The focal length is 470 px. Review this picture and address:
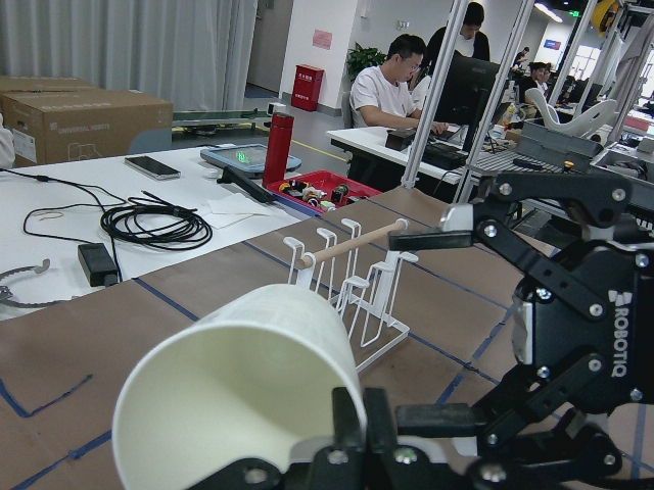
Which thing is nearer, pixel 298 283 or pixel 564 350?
pixel 564 350

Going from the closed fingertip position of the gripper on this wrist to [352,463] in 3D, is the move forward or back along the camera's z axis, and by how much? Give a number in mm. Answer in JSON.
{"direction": "back", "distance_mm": 50}

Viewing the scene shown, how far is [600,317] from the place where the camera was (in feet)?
0.687

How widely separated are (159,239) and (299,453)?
94.2 cm

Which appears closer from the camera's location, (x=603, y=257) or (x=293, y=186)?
(x=603, y=257)

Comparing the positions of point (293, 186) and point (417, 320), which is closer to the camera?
point (417, 320)

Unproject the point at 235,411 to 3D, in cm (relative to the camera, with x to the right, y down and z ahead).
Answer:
(-4.0, 7.1, 20.4)

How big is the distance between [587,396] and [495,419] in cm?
4.3

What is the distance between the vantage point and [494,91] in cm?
180.7

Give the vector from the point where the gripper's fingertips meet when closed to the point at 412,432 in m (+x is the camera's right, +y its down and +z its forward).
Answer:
(0.027, 0.032, 0.068)

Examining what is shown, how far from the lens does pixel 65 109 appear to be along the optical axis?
2589 millimetres

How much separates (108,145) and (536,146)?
2430mm

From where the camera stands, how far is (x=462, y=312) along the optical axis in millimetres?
862

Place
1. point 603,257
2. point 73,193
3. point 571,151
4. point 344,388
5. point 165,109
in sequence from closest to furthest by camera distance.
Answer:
point 344,388 → point 603,257 → point 73,193 → point 571,151 → point 165,109

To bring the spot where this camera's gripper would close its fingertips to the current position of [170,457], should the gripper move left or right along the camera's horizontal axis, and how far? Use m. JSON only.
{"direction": "left", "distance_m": 0.070}

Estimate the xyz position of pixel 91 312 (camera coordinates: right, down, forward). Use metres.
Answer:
(-0.326, 0.090, 0.648)

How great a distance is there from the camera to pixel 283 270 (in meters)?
0.861

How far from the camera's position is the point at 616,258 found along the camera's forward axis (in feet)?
0.688

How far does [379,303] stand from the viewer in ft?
2.510

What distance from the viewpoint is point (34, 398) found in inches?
19.83

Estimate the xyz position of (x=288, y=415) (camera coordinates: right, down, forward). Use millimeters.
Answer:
(-18, 74, 208)

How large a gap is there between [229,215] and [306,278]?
69.1 cm

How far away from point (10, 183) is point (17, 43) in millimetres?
2555

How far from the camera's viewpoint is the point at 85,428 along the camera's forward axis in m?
0.486

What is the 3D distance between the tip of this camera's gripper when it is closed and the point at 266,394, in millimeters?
67

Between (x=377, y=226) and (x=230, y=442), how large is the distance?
0.956 m

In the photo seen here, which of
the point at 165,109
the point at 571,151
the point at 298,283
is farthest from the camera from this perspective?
the point at 165,109
